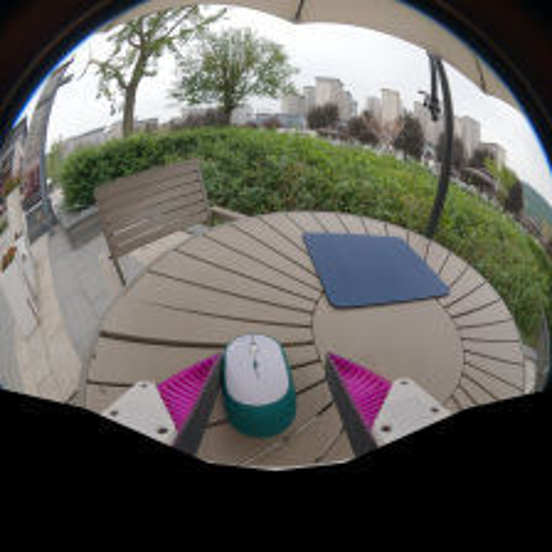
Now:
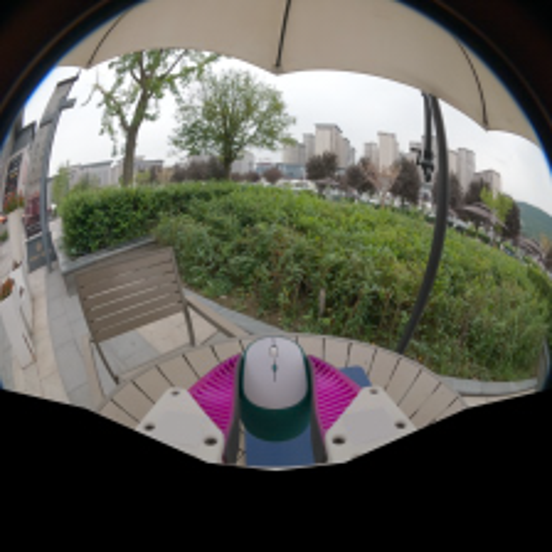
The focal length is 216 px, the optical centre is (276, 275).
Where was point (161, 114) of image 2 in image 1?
[160, 70]
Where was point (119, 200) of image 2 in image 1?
[123, 149]
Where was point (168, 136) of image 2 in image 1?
[167, 90]
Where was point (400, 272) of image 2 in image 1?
[409, 202]
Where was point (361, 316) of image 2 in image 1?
hidden
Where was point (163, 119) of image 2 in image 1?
[162, 75]
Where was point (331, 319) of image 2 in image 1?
hidden
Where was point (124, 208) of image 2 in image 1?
[127, 156]
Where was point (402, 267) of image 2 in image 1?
[411, 198]
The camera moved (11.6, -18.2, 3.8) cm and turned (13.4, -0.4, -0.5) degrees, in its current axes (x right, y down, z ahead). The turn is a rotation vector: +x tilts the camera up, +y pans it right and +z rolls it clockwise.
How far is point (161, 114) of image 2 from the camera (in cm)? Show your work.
Same point in image 1: (160, 70)
Lens distortion: too large to triangulate
Depth by eye ≈ 312.6 cm
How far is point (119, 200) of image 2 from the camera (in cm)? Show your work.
Same point in image 1: (123, 149)
Lens distortion: too large to triangulate
Depth by eye ≈ 222.2 cm
